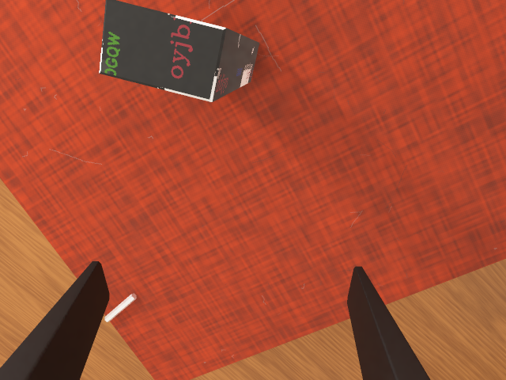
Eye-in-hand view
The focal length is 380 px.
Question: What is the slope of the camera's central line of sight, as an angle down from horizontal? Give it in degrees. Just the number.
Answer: 70

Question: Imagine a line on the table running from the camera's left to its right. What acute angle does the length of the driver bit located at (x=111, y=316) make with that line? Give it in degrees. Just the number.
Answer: 43

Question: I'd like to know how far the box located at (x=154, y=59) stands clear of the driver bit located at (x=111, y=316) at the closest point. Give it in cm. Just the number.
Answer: 18.0

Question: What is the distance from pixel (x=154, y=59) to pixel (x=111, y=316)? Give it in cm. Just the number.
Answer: 24.7

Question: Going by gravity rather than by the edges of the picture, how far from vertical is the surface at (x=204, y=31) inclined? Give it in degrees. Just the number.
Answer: 90

